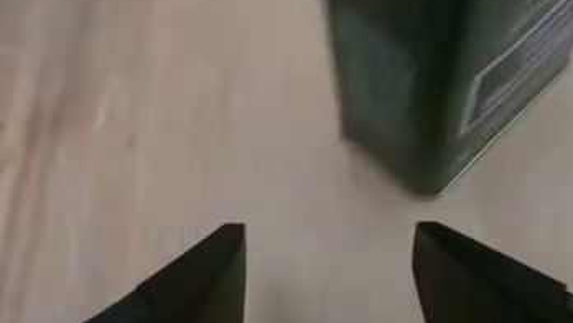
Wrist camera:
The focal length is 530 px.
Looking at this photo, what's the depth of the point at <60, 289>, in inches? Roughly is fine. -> Roughly 5 in from the viewpoint.
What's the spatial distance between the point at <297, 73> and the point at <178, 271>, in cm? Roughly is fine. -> Approximately 8 cm.
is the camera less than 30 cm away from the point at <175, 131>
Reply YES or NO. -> YES
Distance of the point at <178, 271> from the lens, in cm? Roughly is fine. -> About 8 cm from the camera.
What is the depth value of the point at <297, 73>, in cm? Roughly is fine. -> Approximately 15 cm.
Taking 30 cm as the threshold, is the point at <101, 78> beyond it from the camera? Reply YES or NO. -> NO
